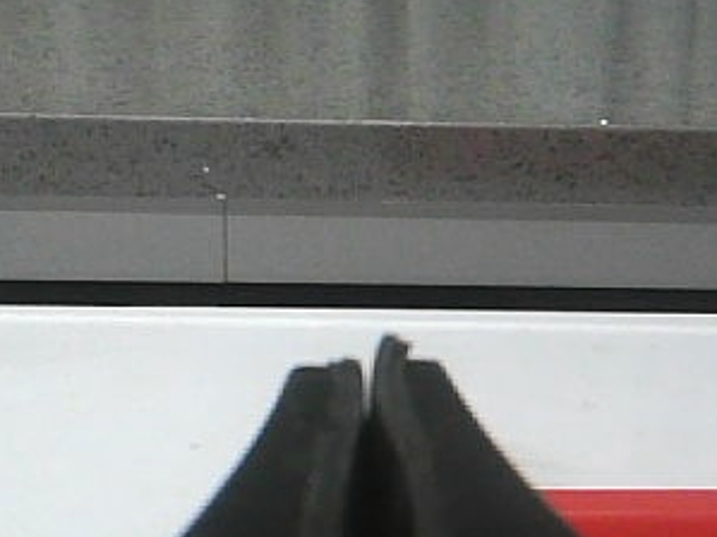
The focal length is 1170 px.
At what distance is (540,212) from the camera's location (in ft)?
1.838

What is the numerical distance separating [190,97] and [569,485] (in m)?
0.252

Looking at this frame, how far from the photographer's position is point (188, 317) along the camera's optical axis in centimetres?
56.3

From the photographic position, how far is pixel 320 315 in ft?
1.869

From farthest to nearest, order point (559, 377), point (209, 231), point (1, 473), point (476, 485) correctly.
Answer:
point (209, 231)
point (559, 377)
point (1, 473)
point (476, 485)

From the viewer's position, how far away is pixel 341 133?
53.5 centimetres

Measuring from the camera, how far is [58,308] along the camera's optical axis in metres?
0.570

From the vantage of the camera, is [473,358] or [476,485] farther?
[473,358]

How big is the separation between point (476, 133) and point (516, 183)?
0.106 ft

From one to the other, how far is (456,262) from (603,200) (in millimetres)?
77

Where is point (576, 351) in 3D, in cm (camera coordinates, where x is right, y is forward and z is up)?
(10.1, 54.7, -3.8)

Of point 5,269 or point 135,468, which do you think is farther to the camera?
point 5,269

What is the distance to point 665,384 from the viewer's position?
52.4 centimetres

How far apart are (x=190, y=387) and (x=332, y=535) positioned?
0.426m

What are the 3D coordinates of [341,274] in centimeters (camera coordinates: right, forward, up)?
(-0.8, 58.1, -0.3)

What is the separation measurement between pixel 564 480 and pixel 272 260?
188 millimetres

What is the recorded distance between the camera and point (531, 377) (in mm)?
525

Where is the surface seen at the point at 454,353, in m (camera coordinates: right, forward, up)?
(0.044, 0.542, -0.039)

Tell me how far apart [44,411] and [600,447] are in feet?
0.741

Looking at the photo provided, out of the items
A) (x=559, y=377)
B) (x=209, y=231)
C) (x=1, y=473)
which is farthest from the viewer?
(x=209, y=231)

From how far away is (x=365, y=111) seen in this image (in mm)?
548

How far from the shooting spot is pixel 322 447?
4.08 inches

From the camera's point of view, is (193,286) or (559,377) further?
(193,286)
